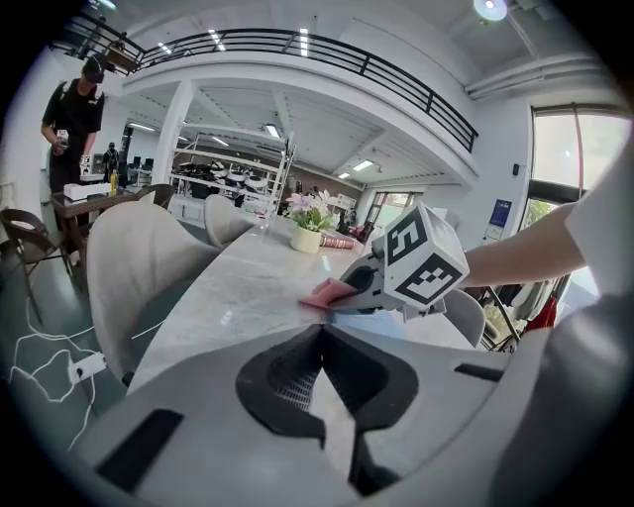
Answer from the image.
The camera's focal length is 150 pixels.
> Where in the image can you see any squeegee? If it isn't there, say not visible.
not visible
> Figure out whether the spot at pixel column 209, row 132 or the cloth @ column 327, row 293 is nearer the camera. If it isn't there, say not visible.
cloth @ column 327, row 293
